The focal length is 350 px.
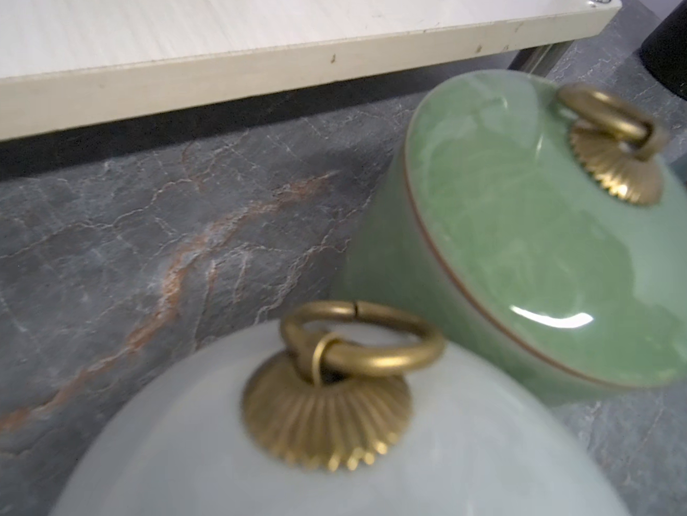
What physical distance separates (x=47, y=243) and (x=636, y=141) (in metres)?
0.178

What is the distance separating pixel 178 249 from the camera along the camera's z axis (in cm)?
13.8

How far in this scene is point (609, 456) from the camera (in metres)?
0.152

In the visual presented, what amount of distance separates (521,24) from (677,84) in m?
0.278

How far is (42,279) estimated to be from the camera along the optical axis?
118 mm

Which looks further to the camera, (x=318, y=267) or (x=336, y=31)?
(x=318, y=267)

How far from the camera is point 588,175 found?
7.7 cm

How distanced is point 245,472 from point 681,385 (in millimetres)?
227

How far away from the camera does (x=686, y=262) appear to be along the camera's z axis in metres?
0.077

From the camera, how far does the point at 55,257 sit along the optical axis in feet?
0.400

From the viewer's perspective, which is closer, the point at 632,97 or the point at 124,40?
the point at 124,40

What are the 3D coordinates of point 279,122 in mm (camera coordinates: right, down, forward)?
(-34, -66, 185)

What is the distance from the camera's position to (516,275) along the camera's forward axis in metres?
0.068

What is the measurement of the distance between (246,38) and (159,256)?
0.079m

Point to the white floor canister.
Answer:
(333,496)

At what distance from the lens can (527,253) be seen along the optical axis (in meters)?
0.069

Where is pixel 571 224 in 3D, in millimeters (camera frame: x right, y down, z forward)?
(44, -6, 72)

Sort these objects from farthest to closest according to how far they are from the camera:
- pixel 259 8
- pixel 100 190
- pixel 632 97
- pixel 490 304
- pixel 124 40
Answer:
pixel 632 97
pixel 100 190
pixel 259 8
pixel 124 40
pixel 490 304
